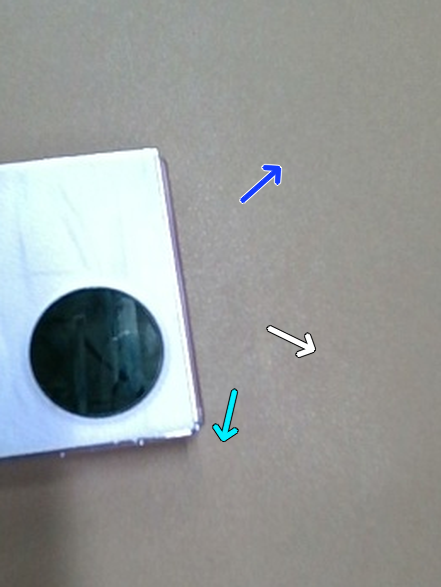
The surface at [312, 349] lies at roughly 19 cm from the camera.
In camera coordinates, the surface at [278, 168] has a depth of 20 cm.
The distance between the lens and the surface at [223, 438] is 18 cm.
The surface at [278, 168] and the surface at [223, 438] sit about 8 cm from each other.
